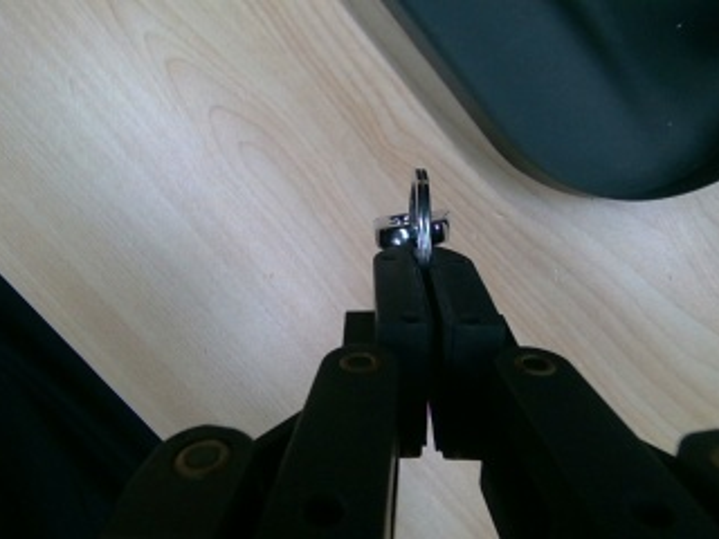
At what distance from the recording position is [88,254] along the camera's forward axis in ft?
0.82

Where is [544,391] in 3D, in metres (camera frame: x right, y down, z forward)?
(0.025, 0.017, 0.065)

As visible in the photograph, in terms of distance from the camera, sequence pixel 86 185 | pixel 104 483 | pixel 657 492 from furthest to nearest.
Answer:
pixel 104 483
pixel 86 185
pixel 657 492

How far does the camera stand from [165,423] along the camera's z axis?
0.26 meters

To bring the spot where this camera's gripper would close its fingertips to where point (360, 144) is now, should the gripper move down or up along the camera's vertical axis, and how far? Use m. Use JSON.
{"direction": "up", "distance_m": 0.067}

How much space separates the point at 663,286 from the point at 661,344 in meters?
0.03

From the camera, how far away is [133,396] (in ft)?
0.86

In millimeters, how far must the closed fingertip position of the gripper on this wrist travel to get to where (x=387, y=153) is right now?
138

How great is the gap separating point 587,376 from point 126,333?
0.787ft

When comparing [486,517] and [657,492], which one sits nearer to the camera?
[657,492]

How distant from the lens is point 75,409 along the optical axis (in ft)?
0.90

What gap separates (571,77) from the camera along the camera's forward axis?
0.22m

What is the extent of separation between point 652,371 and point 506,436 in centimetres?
22.5

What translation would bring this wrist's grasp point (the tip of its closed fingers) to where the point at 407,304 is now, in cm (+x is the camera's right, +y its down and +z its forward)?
(-0.5, 0.0, -2.8)

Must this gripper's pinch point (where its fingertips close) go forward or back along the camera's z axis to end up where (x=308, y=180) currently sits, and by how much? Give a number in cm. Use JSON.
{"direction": "forward", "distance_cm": 12.7}

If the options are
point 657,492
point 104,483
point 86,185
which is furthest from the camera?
point 104,483

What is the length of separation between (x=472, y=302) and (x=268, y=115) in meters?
0.18

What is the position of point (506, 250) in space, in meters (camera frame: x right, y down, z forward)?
(0.073, -0.010, 0.240)

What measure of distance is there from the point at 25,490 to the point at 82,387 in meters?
0.08

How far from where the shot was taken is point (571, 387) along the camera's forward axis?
0.07m

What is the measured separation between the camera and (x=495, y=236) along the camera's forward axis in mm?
240

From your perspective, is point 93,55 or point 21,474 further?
point 21,474

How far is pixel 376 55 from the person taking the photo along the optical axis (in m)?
0.23

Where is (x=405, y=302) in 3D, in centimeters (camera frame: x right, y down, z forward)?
(0.8, 0.6, 8.4)

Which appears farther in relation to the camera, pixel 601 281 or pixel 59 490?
pixel 59 490

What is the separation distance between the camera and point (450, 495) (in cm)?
26.2

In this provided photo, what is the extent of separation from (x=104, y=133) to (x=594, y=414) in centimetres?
25.2
